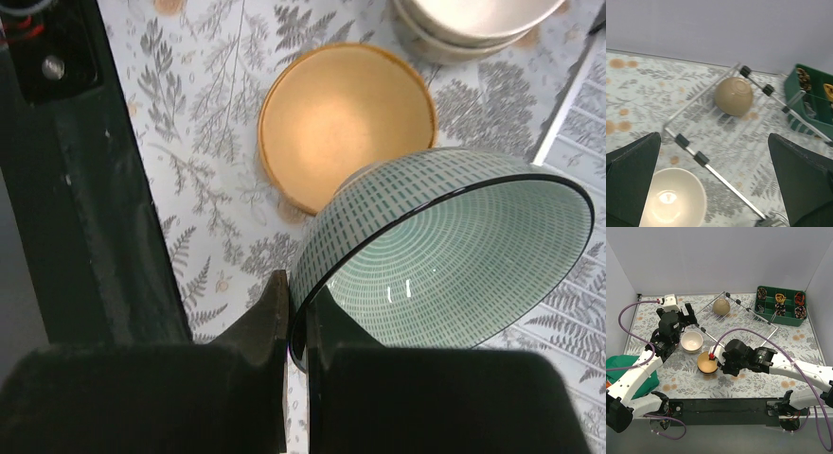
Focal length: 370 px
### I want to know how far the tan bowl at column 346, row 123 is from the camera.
About 28.8 centimeters

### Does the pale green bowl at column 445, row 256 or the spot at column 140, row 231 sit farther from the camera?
The spot at column 140, row 231

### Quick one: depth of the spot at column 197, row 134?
About 32.2 centimeters

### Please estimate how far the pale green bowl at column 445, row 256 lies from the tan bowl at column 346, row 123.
About 15.4 centimeters

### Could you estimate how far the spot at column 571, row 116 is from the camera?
About 31.6 centimeters

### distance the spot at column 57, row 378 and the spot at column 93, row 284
About 33.2 centimeters

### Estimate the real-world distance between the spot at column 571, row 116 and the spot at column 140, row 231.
About 38.5 centimeters

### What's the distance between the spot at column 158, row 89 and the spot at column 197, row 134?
About 5.3 centimeters

